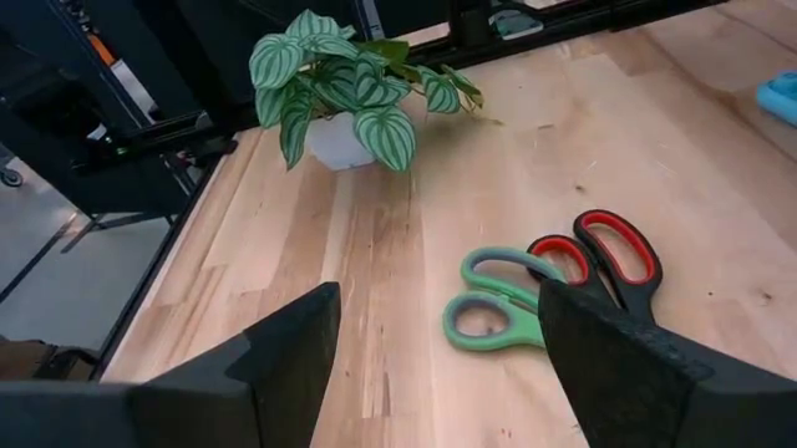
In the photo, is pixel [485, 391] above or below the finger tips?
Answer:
below
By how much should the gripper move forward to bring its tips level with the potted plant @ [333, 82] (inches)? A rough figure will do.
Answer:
approximately 11 in
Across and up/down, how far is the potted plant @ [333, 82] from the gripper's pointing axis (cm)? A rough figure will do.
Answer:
7 cm to the left; 5 cm up
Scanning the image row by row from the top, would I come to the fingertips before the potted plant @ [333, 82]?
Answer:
no
